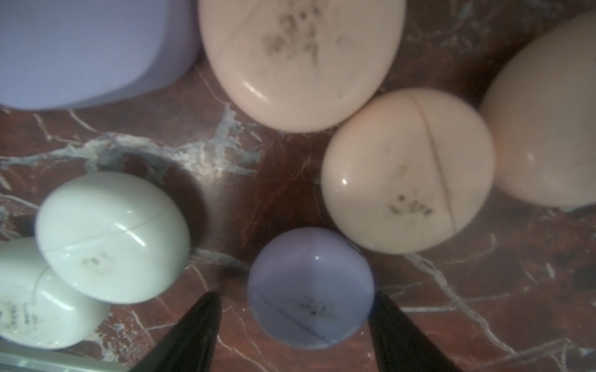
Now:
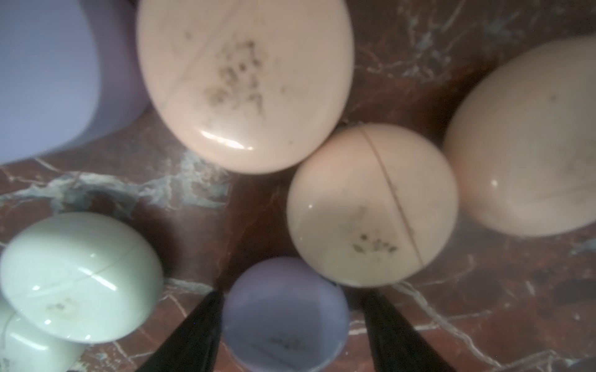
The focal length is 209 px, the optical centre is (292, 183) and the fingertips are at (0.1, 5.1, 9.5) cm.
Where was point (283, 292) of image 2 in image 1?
[313, 257]
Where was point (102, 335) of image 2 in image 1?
[128, 296]
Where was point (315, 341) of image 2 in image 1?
[342, 308]
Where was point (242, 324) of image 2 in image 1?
[270, 288]
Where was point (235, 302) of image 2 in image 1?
[262, 268]
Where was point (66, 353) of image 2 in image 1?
[90, 315]
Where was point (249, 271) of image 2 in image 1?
[277, 240]
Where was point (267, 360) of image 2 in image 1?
[292, 327]
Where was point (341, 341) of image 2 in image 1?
[366, 311]
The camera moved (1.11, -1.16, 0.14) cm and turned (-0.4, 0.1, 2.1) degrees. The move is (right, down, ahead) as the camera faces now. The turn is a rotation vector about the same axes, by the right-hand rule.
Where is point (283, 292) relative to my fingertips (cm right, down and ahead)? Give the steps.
Match in image 1: (313, 257)
Lens distortion: small
Corrected for the turn = (313, 257) rotated by (0.4, -0.1, -2.1) degrees = (315, 255)
Parallax in y = 255 − 292 = -37 px
Pixels from centre = 255 − 183 = 72 px
Depth = (focal length × move down − pixels from centre × move ahead) ÷ parallax = (209 × (-1.16) − 72 × 0.14) ÷ (-37) = (-242.44 − 10.08) ÷ (-37) = -252.52 ÷ (-37) = 6.8 cm
Right of the camera ≈ -0.3 cm
Down from the camera ≈ 3.3 cm
Offset = (right, down, depth) − fingertips = (-0.3, 3.3, 6.8) − (0.1, 5.1, 9.5) = (-0.4, -1.8, -2.7) cm
If I closed now, would that point be between the fingertips? no
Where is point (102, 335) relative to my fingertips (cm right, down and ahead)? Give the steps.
Match in image 1: (128, 296)
Lens distortion: small
Corrected for the turn = (128, 296) rotated by (0.4, -0.1, -2.1) degrees = (132, 300)
Parallax in y = 300 − 335 = -35 px
Pixels from centre = 300 − 183 = 117 px
Depth = (focal length × move down − pixels from centre × move ahead) ÷ parallax = (209 × (-1.16) − 117 × 0.14) ÷ (-35) = (-242.44 − 16.38) ÷ (-35) = -258.82 ÷ (-35) = 7.4 cm
Right of the camera ≈ -6.7 cm
Down from the camera ≈ 5.0 cm
Offset = (right, down, depth) − fingertips = (-6.7, 5.0, 7.4) − (0.1, 5.1, 9.5) = (-6.8, -0.1, -2.1) cm
If I closed now, would that point be between the fingertips? no
